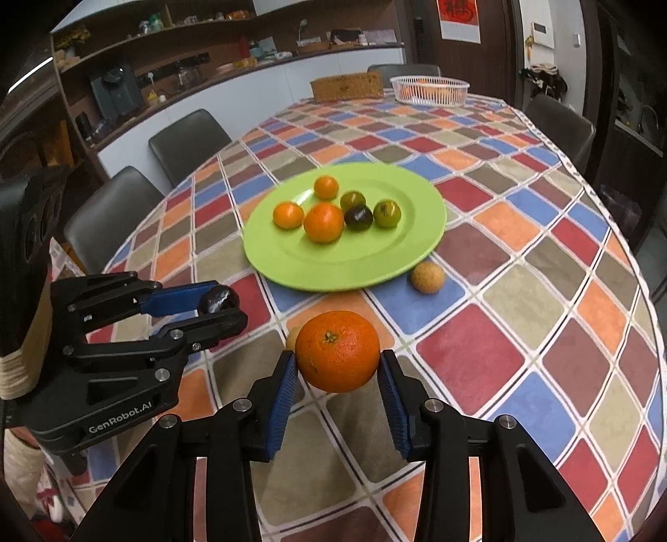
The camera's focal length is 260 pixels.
Is point (367, 122) further away from the camera than point (425, 298)? Reply YES or NO.
=> YES.
Is point (469, 424) further away from the camera than point (386, 94)? Reply YES or NO.
=> NO.
Is point (384, 476) further away from the camera than point (201, 187)? Reply YES or NO.
=> NO.
